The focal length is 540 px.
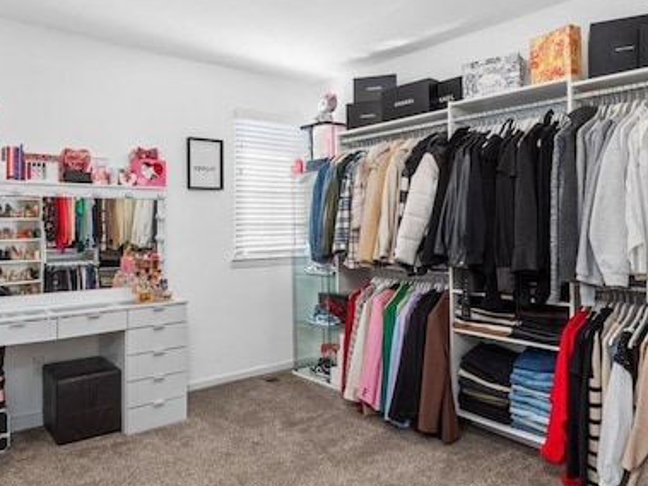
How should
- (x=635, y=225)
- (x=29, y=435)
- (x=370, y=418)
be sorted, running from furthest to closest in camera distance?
(x=370, y=418) → (x=29, y=435) → (x=635, y=225)

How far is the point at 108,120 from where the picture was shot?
133 inches

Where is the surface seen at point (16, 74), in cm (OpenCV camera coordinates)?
(-185, -102, 296)

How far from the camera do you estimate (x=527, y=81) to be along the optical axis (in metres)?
3.25

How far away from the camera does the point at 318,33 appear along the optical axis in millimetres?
3480

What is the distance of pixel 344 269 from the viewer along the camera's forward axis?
4.31 meters

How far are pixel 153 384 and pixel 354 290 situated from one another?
1766 mm

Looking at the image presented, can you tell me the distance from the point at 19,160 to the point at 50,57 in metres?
0.71

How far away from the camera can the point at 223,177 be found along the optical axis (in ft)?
13.2

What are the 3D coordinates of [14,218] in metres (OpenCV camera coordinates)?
(-1.83, -0.14, 2.94)

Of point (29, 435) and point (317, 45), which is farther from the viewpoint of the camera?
point (317, 45)

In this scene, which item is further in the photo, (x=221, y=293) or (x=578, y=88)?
(x=221, y=293)

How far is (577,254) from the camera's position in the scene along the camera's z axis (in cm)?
270

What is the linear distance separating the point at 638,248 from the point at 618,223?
141mm

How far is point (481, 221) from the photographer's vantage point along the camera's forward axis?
2.98 m

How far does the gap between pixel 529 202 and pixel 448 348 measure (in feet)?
3.24

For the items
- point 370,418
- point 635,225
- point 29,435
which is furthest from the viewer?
point 370,418

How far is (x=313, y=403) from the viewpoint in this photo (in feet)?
12.3

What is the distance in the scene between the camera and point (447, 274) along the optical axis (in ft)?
12.1

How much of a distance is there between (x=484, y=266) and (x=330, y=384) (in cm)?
164

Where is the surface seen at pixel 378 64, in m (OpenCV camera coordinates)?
(0.40, -1.37, 4.18)

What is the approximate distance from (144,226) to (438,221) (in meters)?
1.88
